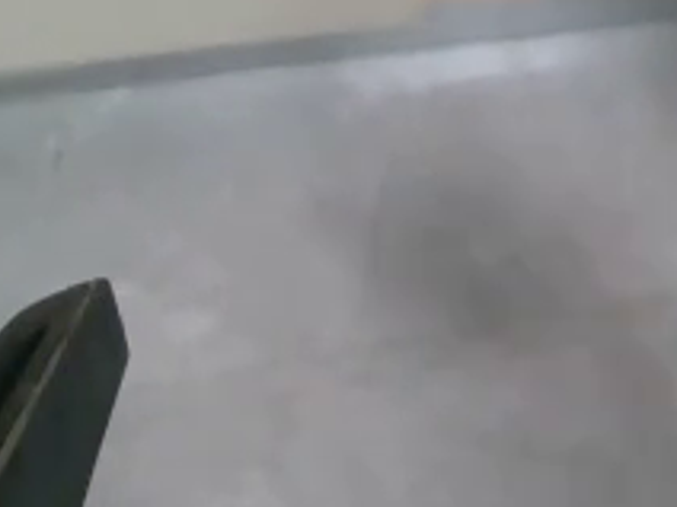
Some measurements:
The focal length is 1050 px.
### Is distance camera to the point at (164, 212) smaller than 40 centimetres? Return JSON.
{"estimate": false}

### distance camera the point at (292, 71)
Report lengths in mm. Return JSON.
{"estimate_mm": 925}

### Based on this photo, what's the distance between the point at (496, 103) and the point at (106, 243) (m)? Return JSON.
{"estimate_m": 0.358}

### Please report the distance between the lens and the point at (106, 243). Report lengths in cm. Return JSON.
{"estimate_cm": 84.6}

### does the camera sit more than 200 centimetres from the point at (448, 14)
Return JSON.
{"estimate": false}

